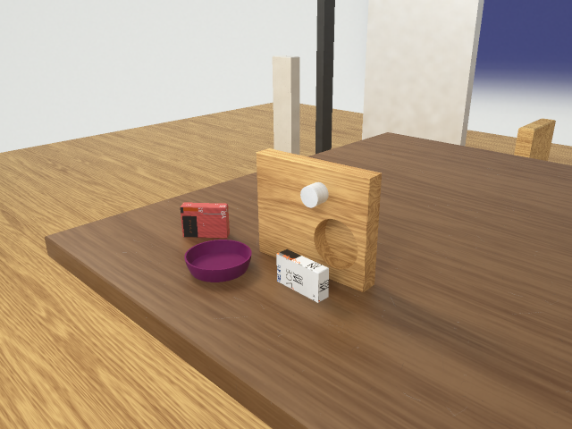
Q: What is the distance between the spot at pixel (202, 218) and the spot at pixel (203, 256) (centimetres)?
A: 6.4 cm
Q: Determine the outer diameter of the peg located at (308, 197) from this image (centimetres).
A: 2.2 cm
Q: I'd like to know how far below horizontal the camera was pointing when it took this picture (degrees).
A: 22 deg
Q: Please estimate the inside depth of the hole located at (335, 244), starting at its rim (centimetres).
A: 2.0 cm
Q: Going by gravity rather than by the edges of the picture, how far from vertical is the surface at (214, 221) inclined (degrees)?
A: 0 deg
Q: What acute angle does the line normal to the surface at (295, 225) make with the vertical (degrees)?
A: 90 deg
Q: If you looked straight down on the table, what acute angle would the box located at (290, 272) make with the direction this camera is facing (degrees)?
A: 44 deg
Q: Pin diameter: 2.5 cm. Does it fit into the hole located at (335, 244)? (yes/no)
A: yes
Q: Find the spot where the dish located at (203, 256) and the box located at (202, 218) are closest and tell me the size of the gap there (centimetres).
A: 3.9 cm
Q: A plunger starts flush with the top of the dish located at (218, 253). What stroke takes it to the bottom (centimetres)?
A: 1.4 cm
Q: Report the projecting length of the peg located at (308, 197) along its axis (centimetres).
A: 1.8 cm
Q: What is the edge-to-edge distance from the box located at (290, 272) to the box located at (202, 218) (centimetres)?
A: 12.3 cm
